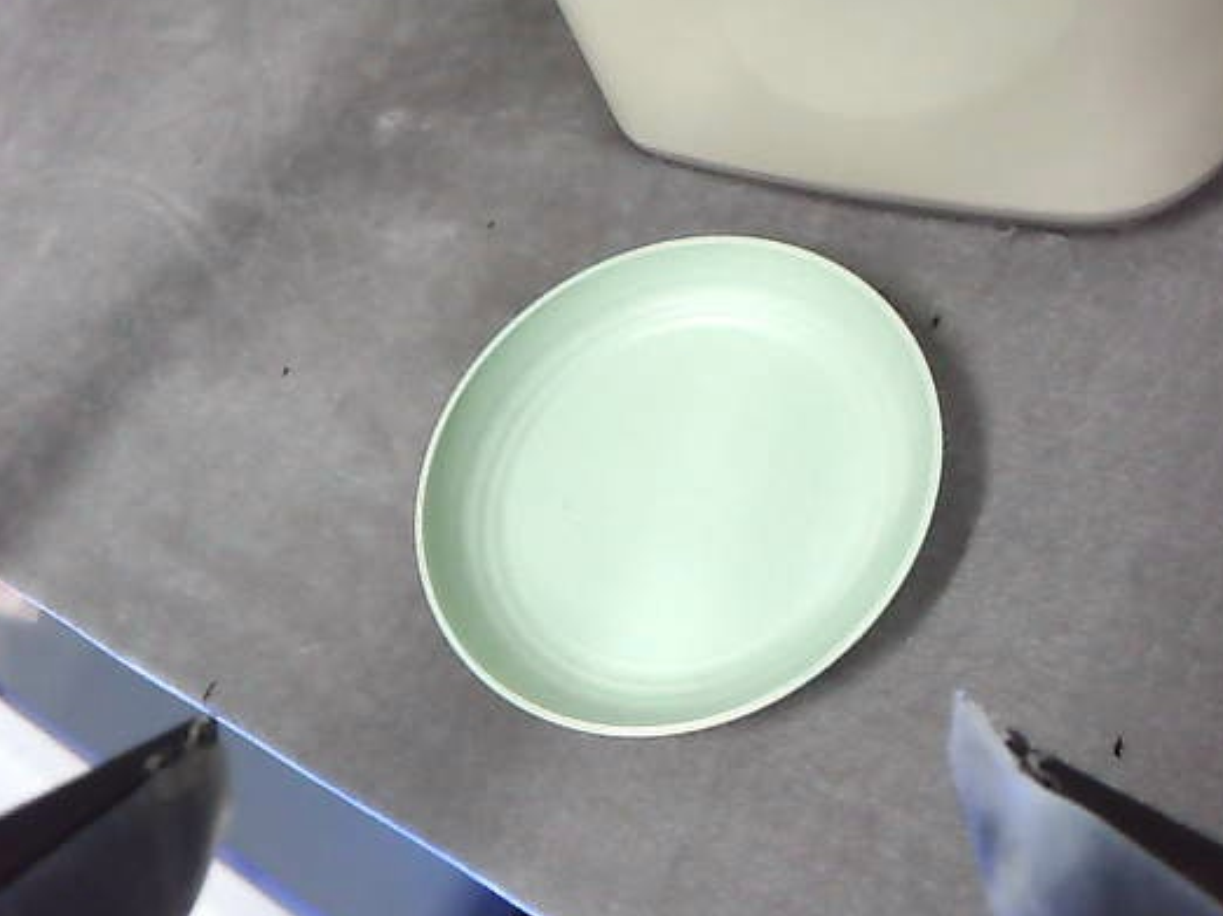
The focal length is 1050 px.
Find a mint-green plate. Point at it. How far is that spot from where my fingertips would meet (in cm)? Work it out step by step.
Where the fingertips would meet: at (599, 744), depth ~ 13.4 cm
Mint-green plate: at (682, 474), depth ~ 39.6 cm
Ahead = object depth - fingertip depth = 39.6 - 13.4 = 26.2 cm
Right of the fingertips ~ 3.1 cm
Down from the fingertips ~ -5.1 cm
Straight-line distance = sqrt(ahead**2 + right**2 + down**2) = sqrt(26.2**2 + 3.1**2 + (-5.1)**2) = 26.9 cm
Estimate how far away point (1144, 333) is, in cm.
35.8
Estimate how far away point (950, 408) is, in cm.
37.4
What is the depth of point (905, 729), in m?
0.337
